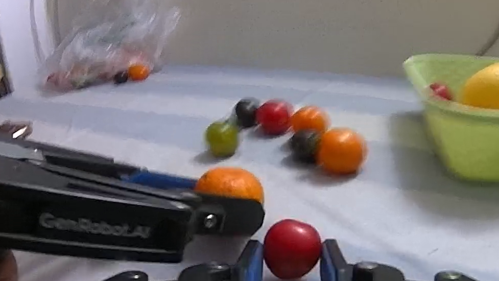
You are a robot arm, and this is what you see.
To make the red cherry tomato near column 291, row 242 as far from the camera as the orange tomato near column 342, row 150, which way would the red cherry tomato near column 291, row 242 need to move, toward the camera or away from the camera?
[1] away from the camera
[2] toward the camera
1
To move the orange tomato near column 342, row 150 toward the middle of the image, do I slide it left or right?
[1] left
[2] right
1
